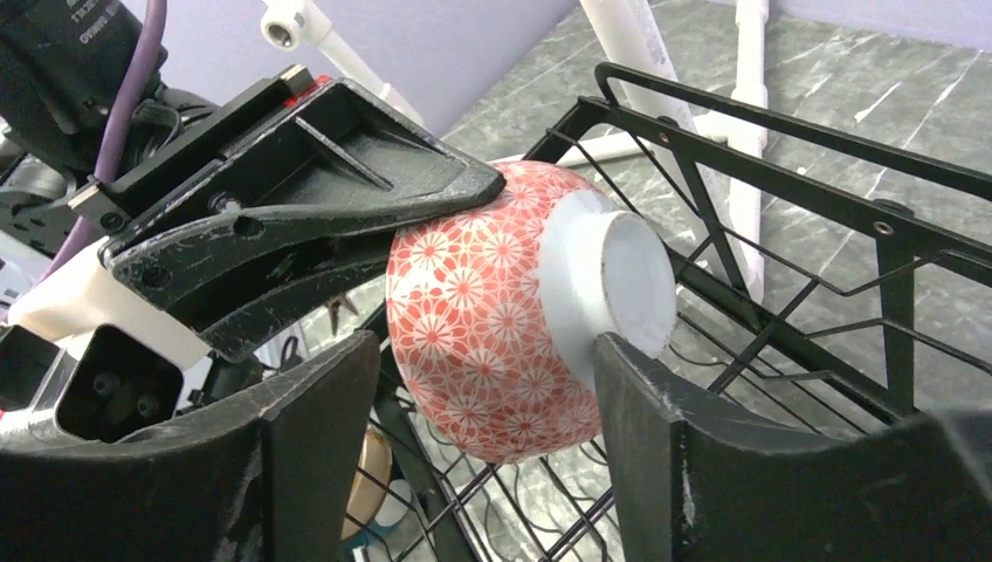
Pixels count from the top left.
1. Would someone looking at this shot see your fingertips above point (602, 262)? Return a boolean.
false
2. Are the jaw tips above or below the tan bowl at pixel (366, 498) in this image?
above
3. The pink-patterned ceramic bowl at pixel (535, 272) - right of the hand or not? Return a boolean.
true
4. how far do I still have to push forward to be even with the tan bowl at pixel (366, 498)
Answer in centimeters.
5.1 centimeters
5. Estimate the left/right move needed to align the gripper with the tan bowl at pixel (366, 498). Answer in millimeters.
111 millimeters to the left
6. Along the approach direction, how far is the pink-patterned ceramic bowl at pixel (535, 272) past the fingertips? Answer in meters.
0.012 meters
